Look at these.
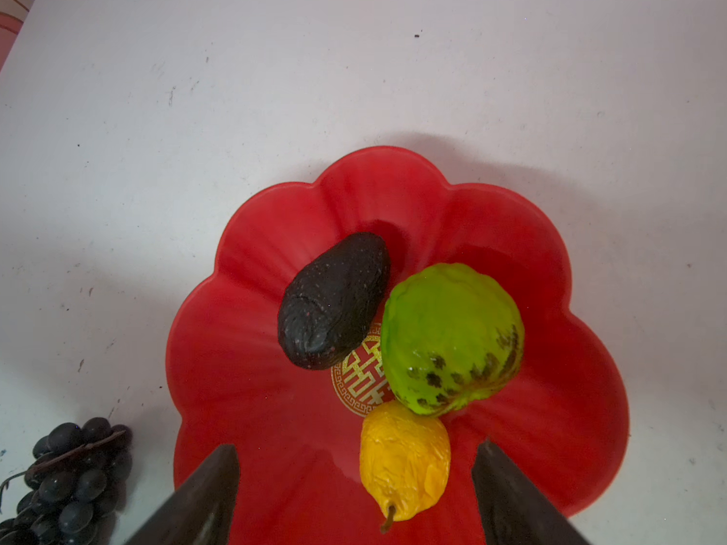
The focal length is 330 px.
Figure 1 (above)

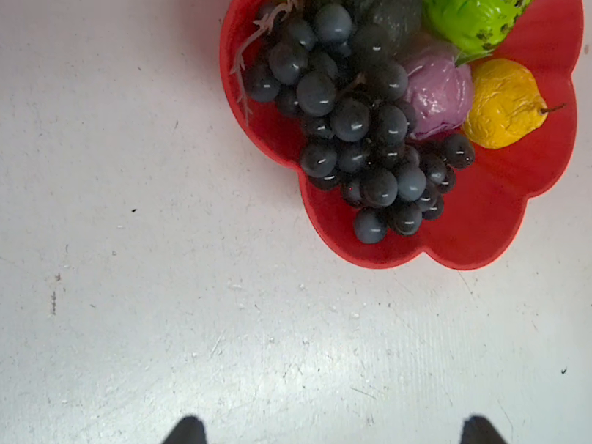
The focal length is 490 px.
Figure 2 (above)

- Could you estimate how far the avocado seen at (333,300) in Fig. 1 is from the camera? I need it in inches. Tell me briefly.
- 7.4 inches or so.
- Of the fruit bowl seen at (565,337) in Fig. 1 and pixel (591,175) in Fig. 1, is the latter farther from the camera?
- yes
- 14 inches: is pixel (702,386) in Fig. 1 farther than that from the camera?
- no
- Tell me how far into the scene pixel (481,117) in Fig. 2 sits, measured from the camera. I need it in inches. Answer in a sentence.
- It's 11.6 inches away.
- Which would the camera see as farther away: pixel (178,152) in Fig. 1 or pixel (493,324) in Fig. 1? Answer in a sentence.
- Pixel (178,152) in Fig. 1 is more distant.
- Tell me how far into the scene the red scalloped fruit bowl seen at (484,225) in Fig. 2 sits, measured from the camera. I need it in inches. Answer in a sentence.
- That's 11.9 inches.
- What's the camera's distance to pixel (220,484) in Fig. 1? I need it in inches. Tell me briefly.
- Approximately 3.1 inches.
